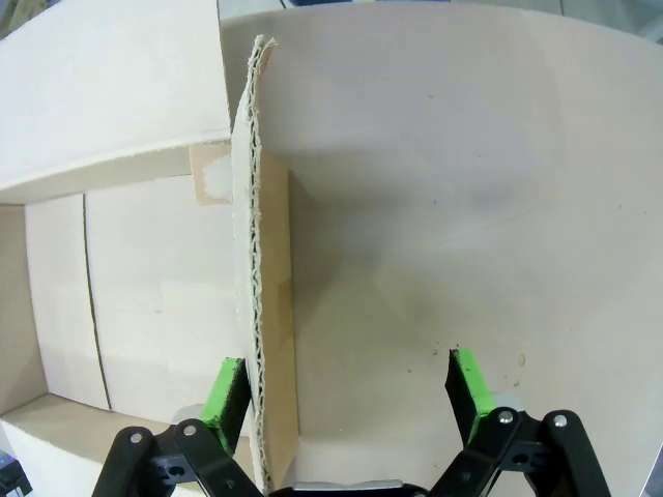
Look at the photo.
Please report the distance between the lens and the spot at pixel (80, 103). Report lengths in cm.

20.1 cm

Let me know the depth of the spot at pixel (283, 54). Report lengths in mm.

289 mm

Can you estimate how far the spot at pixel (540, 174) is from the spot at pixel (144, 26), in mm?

307 mm

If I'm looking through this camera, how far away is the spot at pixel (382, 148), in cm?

28.4 cm

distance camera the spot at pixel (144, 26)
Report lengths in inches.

7.1 in

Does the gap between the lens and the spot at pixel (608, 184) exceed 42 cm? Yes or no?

no

